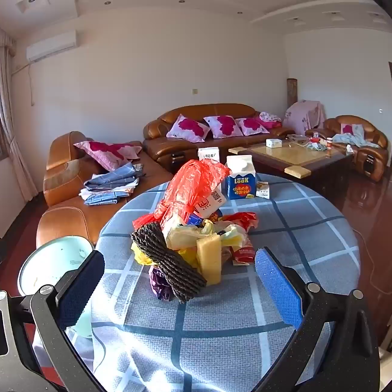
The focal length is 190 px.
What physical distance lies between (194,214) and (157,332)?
7.47 inches

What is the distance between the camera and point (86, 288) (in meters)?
0.07

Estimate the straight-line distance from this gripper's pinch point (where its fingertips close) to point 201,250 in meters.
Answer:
0.11

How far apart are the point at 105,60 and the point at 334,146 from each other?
3.21 metres

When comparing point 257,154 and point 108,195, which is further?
point 257,154

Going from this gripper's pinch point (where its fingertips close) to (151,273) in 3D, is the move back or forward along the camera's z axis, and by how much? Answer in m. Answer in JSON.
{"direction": "forward", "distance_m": 0.117}

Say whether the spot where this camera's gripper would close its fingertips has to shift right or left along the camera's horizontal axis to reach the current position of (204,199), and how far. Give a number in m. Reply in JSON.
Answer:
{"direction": "right", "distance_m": 0.025}

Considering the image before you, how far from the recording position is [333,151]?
4.937 ft

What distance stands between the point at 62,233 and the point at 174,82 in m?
2.66

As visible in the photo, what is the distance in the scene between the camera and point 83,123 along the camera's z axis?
216.1 centimetres

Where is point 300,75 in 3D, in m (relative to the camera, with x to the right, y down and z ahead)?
(2.510, -2.772, 3.146)

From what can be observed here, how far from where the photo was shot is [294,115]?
3124mm

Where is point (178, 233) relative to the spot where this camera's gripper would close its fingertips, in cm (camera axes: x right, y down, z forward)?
(-1.2, 1.2, 11.3)

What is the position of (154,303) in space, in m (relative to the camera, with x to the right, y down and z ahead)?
(-0.056, 0.152, 0.227)

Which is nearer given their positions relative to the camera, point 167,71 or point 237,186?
point 237,186

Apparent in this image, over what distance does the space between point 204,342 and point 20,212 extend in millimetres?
2704

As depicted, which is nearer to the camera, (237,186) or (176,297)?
(176,297)

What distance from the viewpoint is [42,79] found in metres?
1.56

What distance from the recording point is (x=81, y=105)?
2.05 metres

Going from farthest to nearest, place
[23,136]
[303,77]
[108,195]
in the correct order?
1. [303,77]
2. [23,136]
3. [108,195]

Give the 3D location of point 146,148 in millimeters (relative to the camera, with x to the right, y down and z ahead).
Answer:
(-640, -609, 2294)

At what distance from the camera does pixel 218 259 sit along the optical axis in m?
0.24

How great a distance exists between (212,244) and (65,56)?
3.11 m

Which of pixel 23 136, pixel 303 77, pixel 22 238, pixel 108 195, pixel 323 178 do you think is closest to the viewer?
pixel 108 195

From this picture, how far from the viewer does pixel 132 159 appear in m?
1.87

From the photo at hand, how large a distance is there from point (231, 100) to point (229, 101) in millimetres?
45

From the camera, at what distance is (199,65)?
8.396 feet
